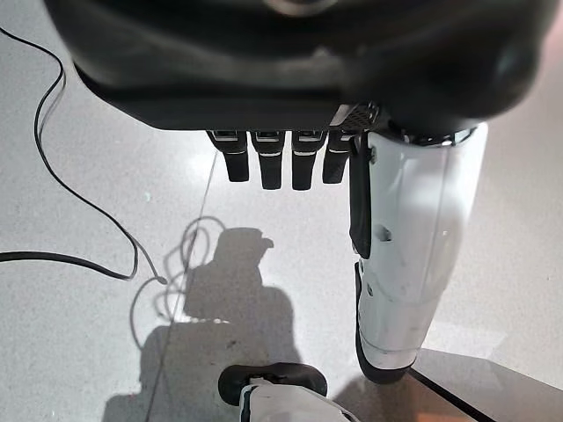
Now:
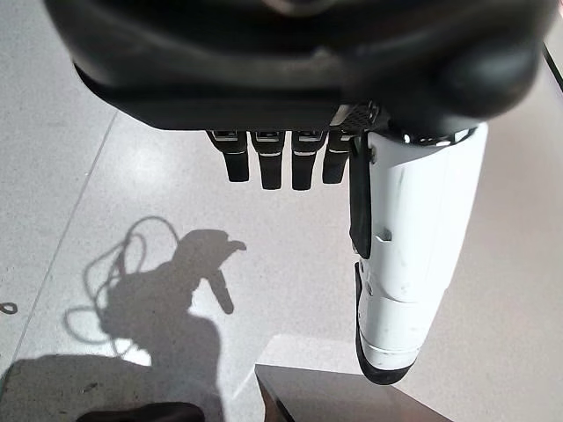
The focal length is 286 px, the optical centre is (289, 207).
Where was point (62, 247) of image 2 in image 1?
[199, 228]
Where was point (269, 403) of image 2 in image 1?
hidden
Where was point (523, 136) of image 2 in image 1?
out of view
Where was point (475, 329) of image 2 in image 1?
out of view
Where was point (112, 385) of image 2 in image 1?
[247, 344]
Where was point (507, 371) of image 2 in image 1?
out of view
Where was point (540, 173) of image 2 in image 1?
out of view
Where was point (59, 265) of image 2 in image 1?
[198, 242]
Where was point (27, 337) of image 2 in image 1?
[181, 300]
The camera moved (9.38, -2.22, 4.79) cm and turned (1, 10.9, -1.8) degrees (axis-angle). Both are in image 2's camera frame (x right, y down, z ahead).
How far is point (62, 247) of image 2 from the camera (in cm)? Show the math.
Same point in image 1: (199, 228)
Lens distortion: small
Without the rotation = (199, 228) rotated by (-1, -10.9, 1.8) degrees = (134, 231)
Shift in x = 134 - 62 = 72 px
Pixels from centre = 134 - 289 = -155 px
Depth = (focal length × move right - pixels from centre × move ahead) / shift = (286 × 9.38 - (-155) × 4.79) / 72 = (2682.68 - (-742.45)) / 72 = 3425.13 / 72 = 47.6 cm
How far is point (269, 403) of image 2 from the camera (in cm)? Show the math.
Same point in image 1: hidden, so can't triangulate
Estimated depth ≈ 50.7 cm
